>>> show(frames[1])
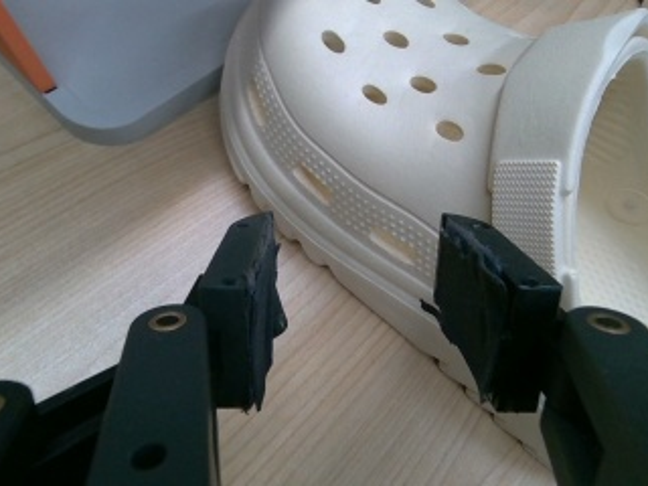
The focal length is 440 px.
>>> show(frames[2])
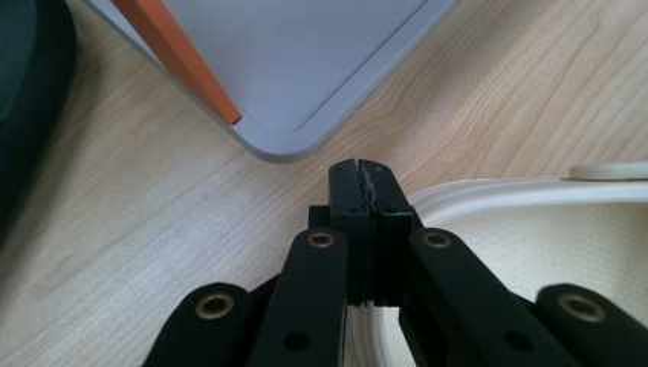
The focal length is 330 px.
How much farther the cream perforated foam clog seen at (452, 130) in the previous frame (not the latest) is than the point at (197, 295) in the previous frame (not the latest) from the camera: 0.060 meters.
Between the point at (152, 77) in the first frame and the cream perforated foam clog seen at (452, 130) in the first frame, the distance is 0.132 meters.
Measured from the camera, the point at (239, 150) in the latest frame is 0.152 meters away.
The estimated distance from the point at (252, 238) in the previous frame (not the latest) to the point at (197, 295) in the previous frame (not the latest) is 0.021 meters.
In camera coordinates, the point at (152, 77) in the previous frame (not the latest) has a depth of 0.189 meters.
